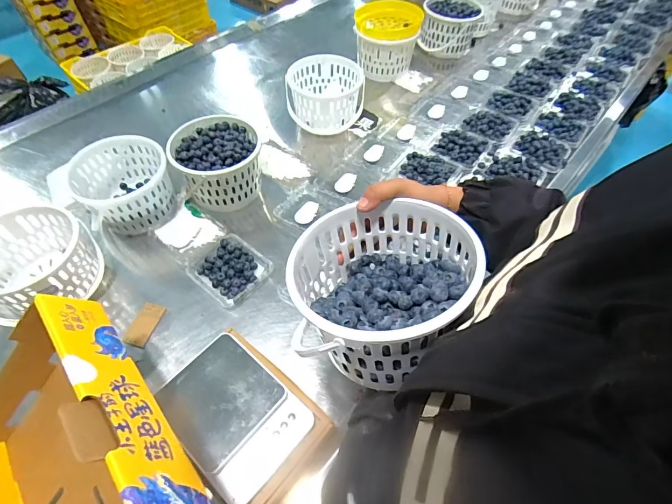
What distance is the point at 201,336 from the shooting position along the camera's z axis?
2.083 feet

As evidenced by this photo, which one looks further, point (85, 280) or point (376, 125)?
point (376, 125)

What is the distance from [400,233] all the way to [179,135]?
1.852ft

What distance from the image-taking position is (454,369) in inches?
7.95

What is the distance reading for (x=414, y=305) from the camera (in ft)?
1.11

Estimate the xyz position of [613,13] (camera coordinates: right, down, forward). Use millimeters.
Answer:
(1084, -932, 1473)

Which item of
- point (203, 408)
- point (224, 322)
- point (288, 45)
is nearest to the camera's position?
point (203, 408)

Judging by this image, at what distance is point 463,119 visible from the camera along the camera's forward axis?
98.2 cm

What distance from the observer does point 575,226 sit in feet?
0.86

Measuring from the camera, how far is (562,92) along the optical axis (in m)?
1.08

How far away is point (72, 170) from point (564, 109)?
1.19m

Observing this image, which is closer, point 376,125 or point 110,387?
point 110,387

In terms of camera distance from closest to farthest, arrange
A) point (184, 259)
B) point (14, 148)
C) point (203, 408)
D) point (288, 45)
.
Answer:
point (203, 408), point (184, 259), point (14, 148), point (288, 45)

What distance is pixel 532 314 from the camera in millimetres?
191

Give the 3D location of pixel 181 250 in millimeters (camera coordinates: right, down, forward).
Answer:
(-307, -4, 748)

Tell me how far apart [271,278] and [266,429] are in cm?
28.3

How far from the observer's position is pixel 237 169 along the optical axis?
2.351ft

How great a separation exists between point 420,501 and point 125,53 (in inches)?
102.37

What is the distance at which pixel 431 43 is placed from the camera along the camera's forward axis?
4.008 ft

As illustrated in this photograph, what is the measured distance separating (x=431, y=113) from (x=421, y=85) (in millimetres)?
144

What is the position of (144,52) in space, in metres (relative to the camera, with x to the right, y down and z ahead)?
(-1.046, -1.090, 2.060)

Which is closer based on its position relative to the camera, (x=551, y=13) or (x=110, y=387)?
(x=110, y=387)

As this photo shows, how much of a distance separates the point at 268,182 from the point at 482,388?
2.463 feet
